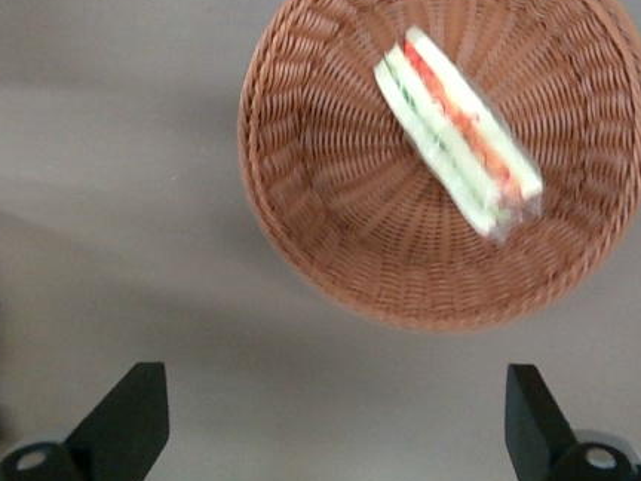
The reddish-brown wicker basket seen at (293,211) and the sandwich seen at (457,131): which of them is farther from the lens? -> The reddish-brown wicker basket is further.
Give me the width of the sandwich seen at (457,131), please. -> roughly 0.052 m
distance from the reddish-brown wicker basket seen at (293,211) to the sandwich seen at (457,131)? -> Looks like 0.152 m.
